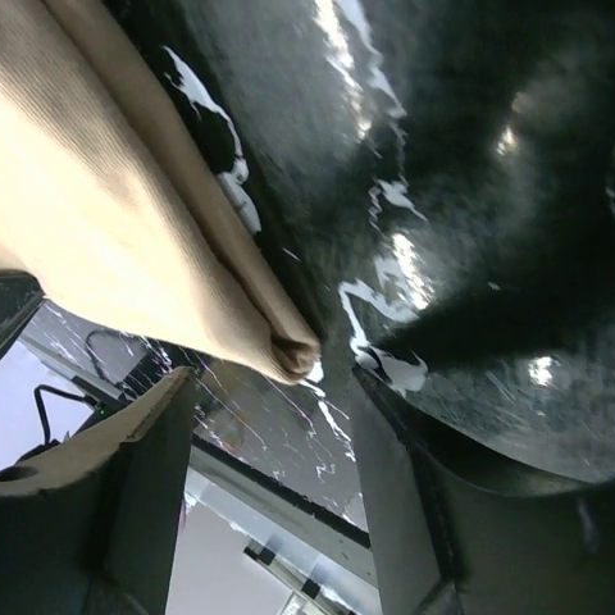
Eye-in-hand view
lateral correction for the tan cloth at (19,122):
left
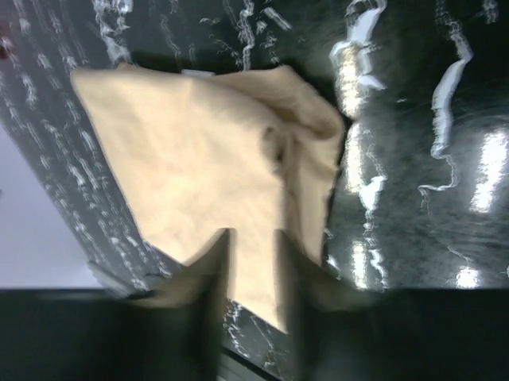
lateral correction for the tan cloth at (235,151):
left
